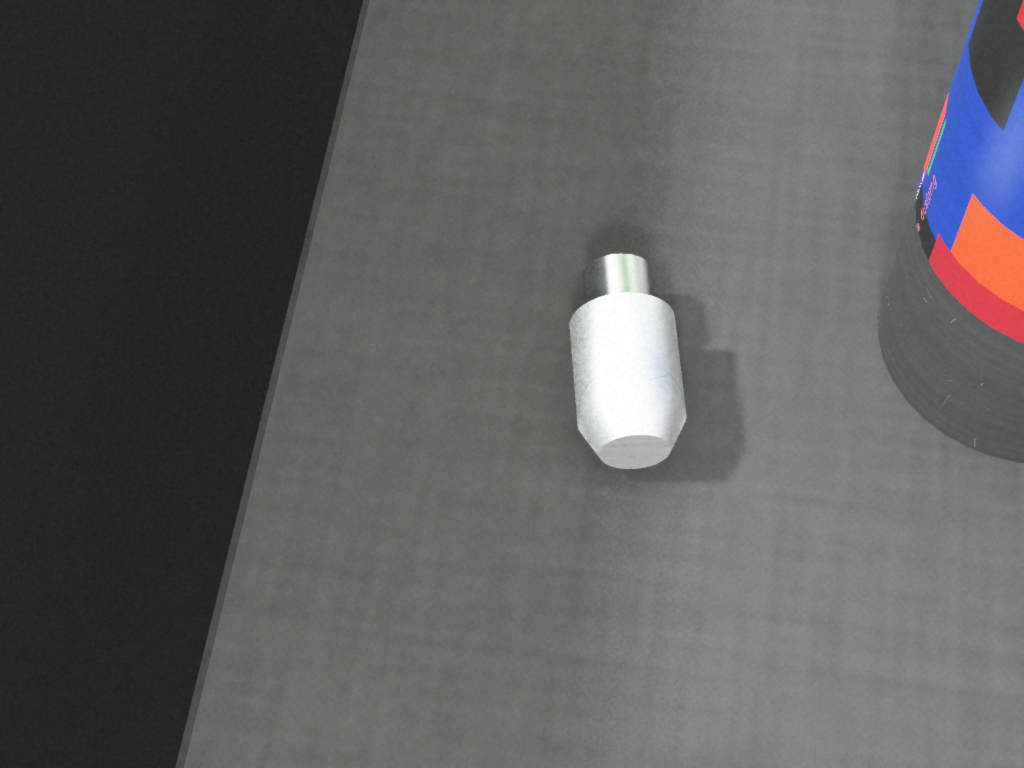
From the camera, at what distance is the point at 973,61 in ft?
0.954

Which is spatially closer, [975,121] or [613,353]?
[975,121]

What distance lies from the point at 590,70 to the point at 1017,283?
13.1cm

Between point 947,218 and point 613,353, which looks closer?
point 947,218

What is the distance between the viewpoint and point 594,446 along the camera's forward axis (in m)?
0.339

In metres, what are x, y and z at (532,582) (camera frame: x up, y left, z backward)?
(-0.038, -0.004, -0.336)

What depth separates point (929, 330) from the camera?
336 millimetres

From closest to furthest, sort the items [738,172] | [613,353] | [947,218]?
[947,218]
[613,353]
[738,172]

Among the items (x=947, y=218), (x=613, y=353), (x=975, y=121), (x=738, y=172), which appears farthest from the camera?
(x=738, y=172)

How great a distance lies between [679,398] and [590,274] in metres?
0.034

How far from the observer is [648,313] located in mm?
344

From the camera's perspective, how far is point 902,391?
14.07 inches

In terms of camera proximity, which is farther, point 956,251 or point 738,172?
point 738,172

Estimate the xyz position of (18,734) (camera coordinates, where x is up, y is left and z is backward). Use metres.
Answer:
(-0.082, 0.115, -0.408)

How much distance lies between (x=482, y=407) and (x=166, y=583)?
20.5 cm

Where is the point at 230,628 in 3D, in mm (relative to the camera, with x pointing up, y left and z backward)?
(-46, 53, -331)

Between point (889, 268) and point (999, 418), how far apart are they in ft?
0.161

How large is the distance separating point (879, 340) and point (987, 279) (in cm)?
5.5

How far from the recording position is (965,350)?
0.330m

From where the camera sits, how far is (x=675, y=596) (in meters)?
0.335

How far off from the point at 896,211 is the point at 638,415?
89 millimetres

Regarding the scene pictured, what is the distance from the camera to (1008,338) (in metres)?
0.319

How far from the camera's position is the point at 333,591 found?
0.335 m
